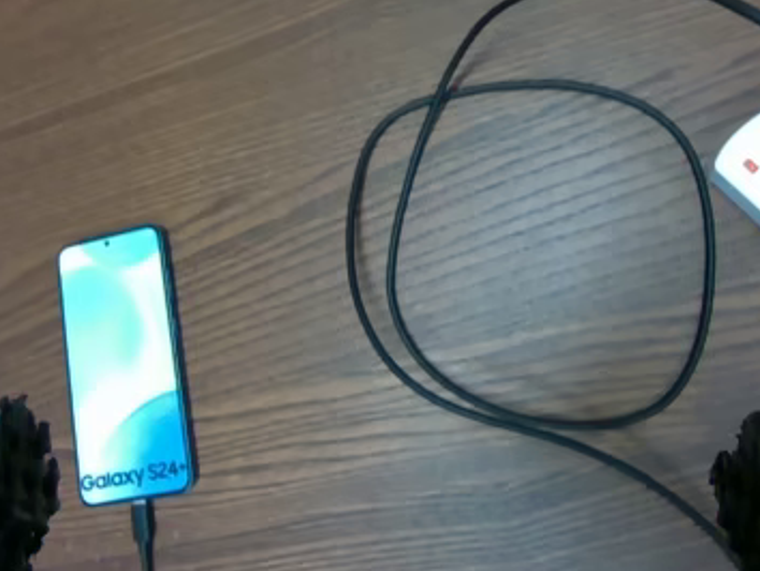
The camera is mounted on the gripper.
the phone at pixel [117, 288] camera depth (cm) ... 43
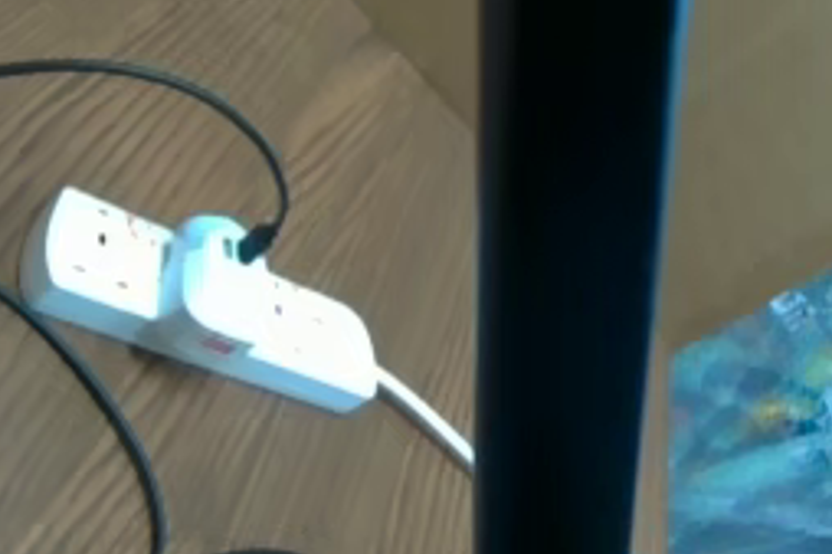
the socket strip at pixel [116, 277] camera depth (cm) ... 50
